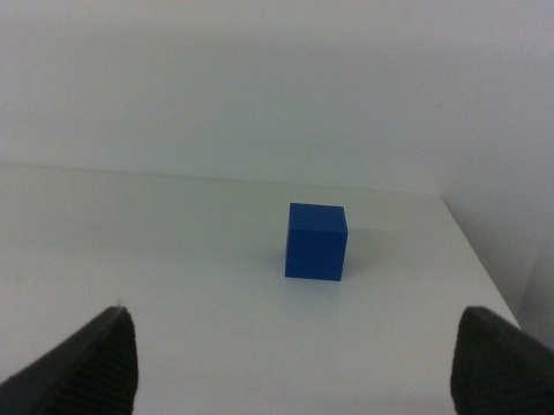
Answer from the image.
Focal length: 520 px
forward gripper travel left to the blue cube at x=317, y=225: 30.9cm
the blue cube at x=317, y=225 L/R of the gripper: Right
